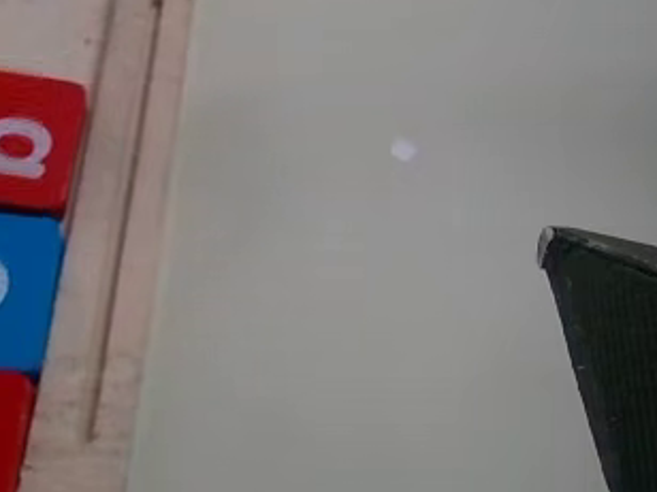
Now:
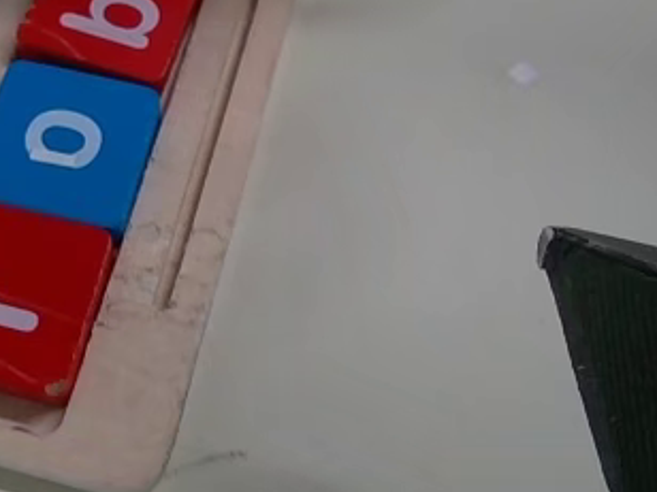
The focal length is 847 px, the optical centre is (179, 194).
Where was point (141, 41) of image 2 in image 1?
[37, 170]
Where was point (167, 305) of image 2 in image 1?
[91, 437]
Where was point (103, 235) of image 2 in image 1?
[20, 379]
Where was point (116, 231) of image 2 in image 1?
[33, 371]
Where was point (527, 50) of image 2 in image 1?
[404, 130]
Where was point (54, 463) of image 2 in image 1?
out of view
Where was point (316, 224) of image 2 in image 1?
[225, 332]
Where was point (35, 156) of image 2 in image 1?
out of view
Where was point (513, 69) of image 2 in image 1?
[392, 151]
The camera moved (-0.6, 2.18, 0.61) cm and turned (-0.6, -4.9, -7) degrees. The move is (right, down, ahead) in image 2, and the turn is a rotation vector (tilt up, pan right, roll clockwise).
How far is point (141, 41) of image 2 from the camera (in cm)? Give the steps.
Match in image 1: (37, 170)
Lens distortion: small
With the camera's turn undone = (37, 170) rotated by (0.6, 4.9, 7) degrees = (115, 149)
Disparity in y = 149 - 41 = 108 px
Pixels from centre = 149 - 194 = -45 px
Depth = (focal length · move down - pixels from centre · move ahead) / disparity = (847 · 2.18 - (-45) · 0.61) / 108 = (1846.46 - (-27.45)) / 108 = 1873.91 / 108 = 17.4 cm
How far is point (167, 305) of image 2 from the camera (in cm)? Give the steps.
Match in image 1: (91, 437)
Lens distortion: small
With the camera's turn undone = (91, 437) rotated by (0.6, 4.9, 7) degrees = (136, 418)
Disparity in y = 418 - 305 = 113 px
Pixels from centre = 418 - 194 = 224 px
Depth = (focal length · move down - pixels from centre · move ahead) / disparity = (847 · 2.18 - 224 · 0.61) / 113 = (1846.46 - 136.64) / 113 = 1709.82 / 113 = 15.1 cm
